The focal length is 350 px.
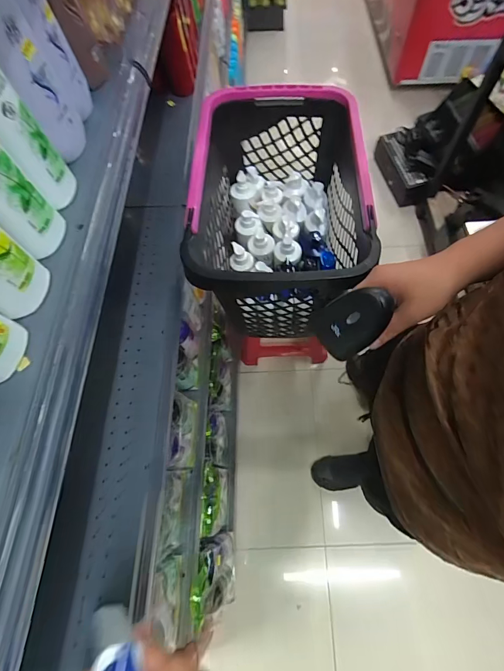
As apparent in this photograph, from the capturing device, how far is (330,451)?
1348mm

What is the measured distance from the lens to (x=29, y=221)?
0.353m

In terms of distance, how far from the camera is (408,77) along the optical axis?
200.1 centimetres

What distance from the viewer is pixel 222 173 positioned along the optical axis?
1.002 metres

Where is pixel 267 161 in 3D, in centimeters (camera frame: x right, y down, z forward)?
(4.9, -53.1, 100.5)

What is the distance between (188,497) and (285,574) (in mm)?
660

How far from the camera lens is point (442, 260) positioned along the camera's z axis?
1.289 feet

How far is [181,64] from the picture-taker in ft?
2.894

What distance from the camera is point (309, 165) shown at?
39.44 inches

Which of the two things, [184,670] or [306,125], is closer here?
[184,670]

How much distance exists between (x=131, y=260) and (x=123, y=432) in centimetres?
35.3

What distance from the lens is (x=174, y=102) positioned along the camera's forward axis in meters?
0.958

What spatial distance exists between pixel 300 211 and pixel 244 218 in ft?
0.540

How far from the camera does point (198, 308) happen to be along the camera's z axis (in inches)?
41.06

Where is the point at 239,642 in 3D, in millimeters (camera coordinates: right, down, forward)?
(-29, 892, 1168)

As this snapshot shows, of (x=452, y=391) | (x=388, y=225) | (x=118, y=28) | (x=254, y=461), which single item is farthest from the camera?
(x=388, y=225)

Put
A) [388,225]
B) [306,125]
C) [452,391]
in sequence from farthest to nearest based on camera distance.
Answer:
[388,225]
[306,125]
[452,391]

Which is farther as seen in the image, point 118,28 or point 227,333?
point 227,333

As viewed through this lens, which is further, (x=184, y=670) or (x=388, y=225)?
(x=388, y=225)

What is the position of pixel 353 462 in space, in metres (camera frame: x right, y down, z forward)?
(0.367, 0.444, 1.304)

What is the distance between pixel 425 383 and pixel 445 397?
31 millimetres

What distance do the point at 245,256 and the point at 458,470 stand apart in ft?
2.309

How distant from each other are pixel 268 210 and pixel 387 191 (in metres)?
1.095
